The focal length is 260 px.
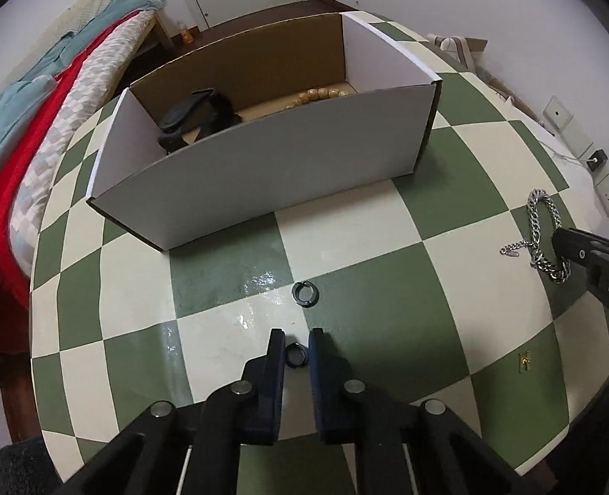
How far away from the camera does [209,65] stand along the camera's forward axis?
15.5 centimetres

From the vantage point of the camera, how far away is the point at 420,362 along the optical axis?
0.115m

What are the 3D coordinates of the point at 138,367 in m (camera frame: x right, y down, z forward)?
(-0.108, 0.076, 0.132)

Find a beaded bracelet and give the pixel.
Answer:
(318, 95)

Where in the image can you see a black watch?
[194,114]

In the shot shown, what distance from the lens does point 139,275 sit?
156 millimetres

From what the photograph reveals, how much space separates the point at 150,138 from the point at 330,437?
220 mm

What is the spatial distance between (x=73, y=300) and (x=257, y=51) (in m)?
0.255

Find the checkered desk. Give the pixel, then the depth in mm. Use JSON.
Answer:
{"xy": [224, 276], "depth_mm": 147}

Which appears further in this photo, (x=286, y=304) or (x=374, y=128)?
(x=286, y=304)

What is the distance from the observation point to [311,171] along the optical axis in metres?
0.132

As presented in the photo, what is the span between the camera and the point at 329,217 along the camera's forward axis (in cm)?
15.2

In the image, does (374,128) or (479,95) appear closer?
(374,128)

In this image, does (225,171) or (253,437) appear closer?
(253,437)

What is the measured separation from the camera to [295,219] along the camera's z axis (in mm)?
154

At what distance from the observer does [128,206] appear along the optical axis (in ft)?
0.360

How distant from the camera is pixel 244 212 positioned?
14.8 centimetres

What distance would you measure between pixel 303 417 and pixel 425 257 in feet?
0.352

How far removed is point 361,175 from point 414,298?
7.5 cm

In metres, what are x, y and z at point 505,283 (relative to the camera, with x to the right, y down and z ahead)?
(0.120, 0.018, 0.122)
